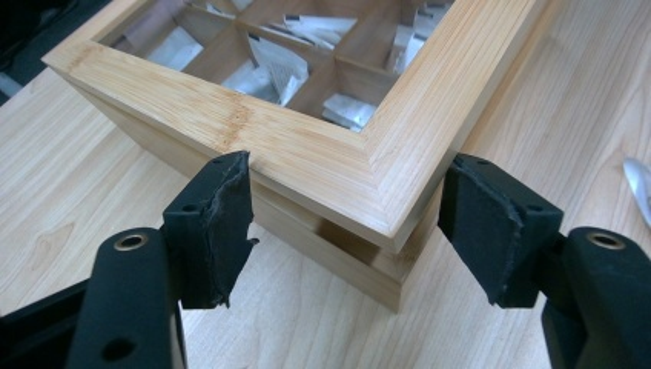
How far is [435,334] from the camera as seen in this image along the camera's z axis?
0.547 ft

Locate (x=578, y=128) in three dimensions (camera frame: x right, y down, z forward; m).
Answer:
(0.157, -0.035, 0.205)

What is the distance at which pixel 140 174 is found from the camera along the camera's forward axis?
0.249m

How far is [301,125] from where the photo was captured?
0.358 feet

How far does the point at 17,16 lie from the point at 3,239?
2031 mm

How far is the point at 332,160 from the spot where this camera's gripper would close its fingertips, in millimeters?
18

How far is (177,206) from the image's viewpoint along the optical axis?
0.073m

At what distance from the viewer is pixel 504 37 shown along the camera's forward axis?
102mm

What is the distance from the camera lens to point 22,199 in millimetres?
259

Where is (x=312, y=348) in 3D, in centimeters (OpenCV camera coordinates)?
(-0.7, 8.5, 17.3)

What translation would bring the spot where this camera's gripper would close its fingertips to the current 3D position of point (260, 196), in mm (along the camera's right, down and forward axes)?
(-38, 3, 30)

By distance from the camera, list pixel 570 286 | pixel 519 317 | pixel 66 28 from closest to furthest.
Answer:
pixel 570 286
pixel 519 317
pixel 66 28

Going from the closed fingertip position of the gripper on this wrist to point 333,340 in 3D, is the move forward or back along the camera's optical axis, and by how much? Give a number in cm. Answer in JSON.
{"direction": "forward", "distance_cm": 6.2}

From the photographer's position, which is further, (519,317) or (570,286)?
(519,317)

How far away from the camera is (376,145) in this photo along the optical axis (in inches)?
3.82

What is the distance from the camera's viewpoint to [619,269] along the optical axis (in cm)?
5.5

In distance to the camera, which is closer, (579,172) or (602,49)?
(579,172)

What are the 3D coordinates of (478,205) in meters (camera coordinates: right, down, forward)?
(0.037, 0.005, 0.080)

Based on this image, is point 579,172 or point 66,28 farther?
point 66,28

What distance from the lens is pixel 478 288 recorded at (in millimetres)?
173

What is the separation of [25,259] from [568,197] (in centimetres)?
35.3

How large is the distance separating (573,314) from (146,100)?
17.1 centimetres

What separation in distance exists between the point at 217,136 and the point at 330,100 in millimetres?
72

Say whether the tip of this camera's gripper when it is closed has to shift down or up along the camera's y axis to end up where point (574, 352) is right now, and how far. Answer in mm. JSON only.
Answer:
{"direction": "down", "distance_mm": 28}

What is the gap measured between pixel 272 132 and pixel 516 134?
171 mm

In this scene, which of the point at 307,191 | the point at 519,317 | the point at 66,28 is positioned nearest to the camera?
the point at 307,191

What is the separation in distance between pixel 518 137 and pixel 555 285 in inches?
6.67
